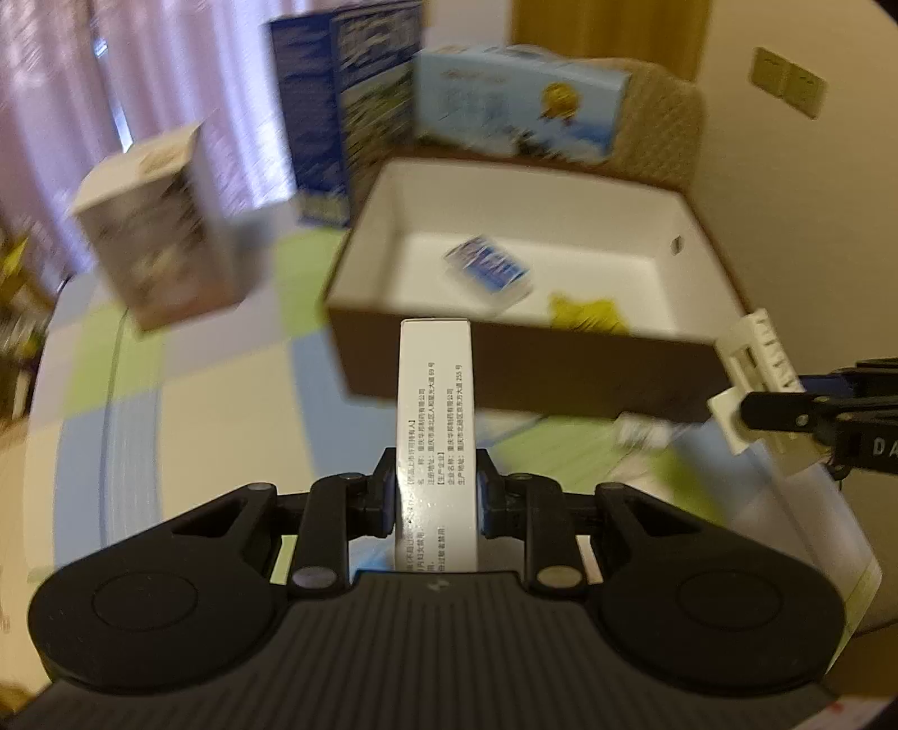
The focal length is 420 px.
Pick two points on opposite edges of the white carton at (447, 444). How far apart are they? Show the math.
Actual size ≈ 2.5 cm
Edges: (397, 444), (475, 445)
Apparent size = √((475 − 397)² + (445 − 444)²) = 78 px
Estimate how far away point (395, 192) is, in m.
0.458
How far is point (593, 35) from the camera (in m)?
0.528
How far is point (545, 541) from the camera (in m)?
0.072
